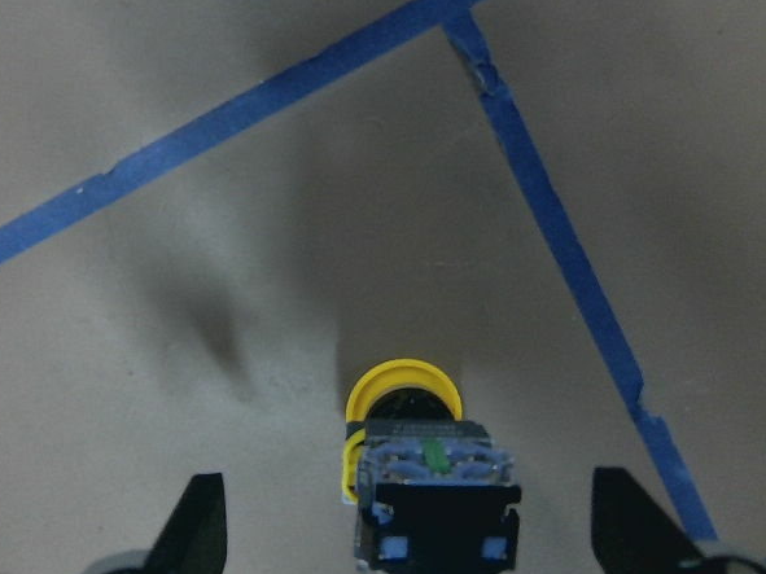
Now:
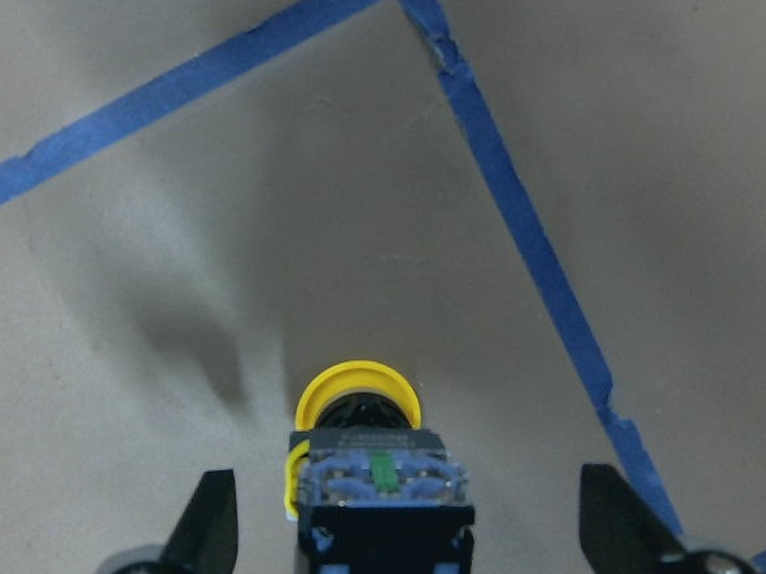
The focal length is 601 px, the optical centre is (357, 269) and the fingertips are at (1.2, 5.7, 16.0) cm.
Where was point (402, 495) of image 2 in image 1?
[454, 476]
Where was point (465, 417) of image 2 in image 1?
[505, 411]
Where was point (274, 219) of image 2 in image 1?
[328, 229]
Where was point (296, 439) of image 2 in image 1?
[352, 428]
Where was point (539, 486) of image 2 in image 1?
[573, 478]
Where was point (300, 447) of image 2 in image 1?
[356, 435]
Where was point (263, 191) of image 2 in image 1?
[320, 203]
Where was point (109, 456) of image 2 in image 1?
[175, 446]
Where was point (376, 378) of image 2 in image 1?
[421, 375]
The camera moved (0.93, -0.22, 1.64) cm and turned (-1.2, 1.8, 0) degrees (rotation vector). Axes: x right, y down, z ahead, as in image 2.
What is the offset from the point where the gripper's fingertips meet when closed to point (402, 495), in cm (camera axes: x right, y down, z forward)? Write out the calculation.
Match in image 1: (454, 476)
Lens distortion: small
Without the rotation = (454, 476) rotated by (1.2, -1.8, 0) degrees = (434, 461)
Shift in y = 461 − 495 = -34 px
Pixels from centre = 461 − 269 = 192 px
Depth = (focal length × move down − pixels from centre × move ahead) / shift = (601 × (-0.22) − 192 × 1.64) / (-34) = (-132.22 − 314.88) / (-34) = -447.1 / (-34) = 13.2 cm
Right of the camera = (x − centre x) × depth / focal length = (402 − 357) × 13.2 / 601 = 1.0 cm
Down from the camera = (y − centre y) × depth / focal length = (495 − 269) × 13.2 / 601 = 5.0 cm
From the fingertips = (right, down, depth) − fingertips = (1.0, 5.0, 13.2) − (1.2, 5.7, 16.0) = (-0.2, -0.7, -2.8) cm
Between the fingers? maybe
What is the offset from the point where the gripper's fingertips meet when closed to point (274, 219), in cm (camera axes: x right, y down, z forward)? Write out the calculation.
Match in image 1: (328, 229)
Lens distortion: small
Without the rotation = (328, 229) rotated by (1.2, -1.8, 0) degrees = (309, 216)
Shift in x = 309 − 274 = 35 px
Pixels from centre = 309 − 357 = -48 px
Depth = (focal length × move right − pixels from centre × move ahead) / shift = (601 × 0.93 − (-48) × 1.64) / 35 = (558.93 − (-78.72)) / 35 = 637.65 / 35 = 18.2 cm
Right of the camera = (x − centre x) × depth / focal length = (274 − 357) × 18.2 / 601 = -2.5 cm
Down from the camera = (y − centre y) × depth / focal length = (219 − 269) × 18.2 / 601 = -1.5 cm
From the fingertips = (right, down, depth) − fingertips = (-2.5, -1.5, 18.2) − (1.2, 5.7, 16.0) = (-3.7, -7.2, 2.2) cm
Between the fingers? no
